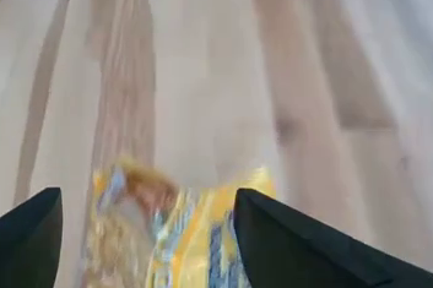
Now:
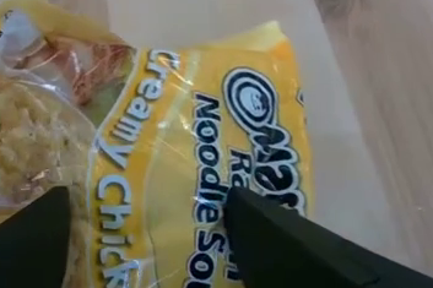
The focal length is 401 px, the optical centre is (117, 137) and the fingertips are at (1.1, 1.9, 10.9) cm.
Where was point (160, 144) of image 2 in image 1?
[186, 271]
